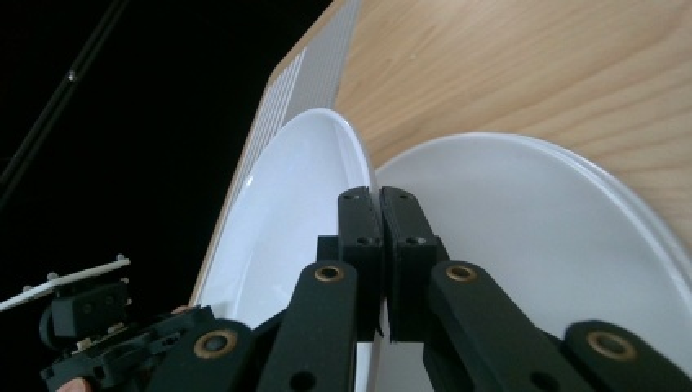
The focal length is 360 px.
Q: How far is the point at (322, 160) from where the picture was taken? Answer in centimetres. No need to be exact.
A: 20 centimetres
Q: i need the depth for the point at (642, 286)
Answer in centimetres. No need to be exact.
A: 11 centimetres
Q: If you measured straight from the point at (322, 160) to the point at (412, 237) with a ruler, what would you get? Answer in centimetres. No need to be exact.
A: 13 centimetres
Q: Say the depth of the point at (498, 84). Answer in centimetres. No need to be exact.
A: 19 centimetres
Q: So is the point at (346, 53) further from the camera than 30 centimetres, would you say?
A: yes
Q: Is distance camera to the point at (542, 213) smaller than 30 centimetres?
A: yes
